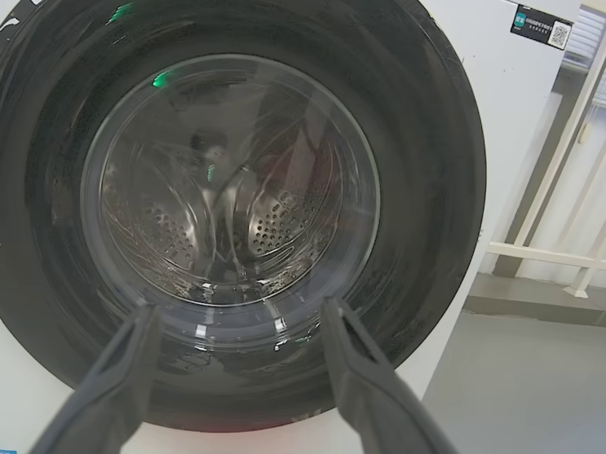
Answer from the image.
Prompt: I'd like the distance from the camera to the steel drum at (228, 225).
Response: 406 mm.

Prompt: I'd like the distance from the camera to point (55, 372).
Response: 358 mm.

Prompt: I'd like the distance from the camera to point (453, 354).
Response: 1122 mm.

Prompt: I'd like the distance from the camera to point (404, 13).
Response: 314 mm.

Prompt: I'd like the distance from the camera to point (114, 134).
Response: 334 mm.

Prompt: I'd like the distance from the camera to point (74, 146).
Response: 319 mm.

